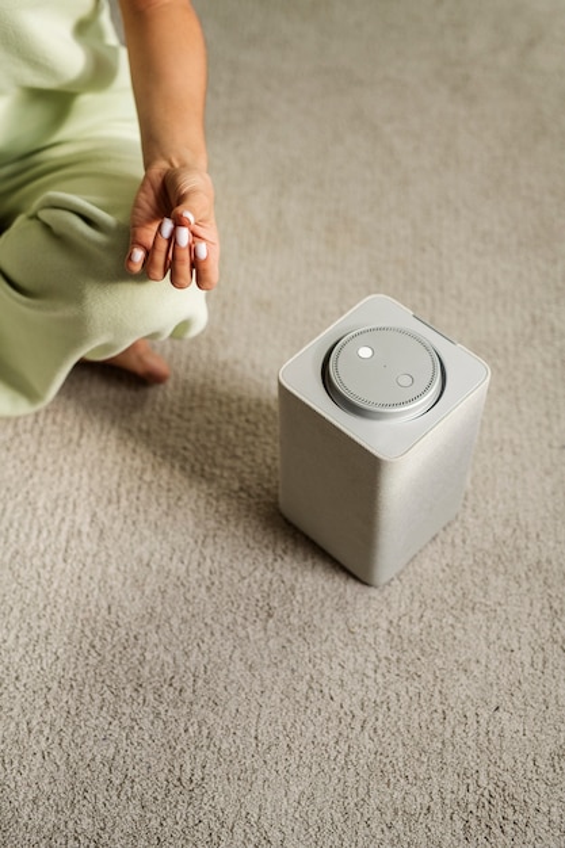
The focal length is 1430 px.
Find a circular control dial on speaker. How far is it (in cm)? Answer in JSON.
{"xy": [384, 373], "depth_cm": 130.8}
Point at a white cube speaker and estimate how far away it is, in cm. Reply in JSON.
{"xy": [377, 436], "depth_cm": 127.5}
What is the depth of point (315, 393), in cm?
130.8
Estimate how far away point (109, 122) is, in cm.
151.4
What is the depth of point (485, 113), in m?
1.891
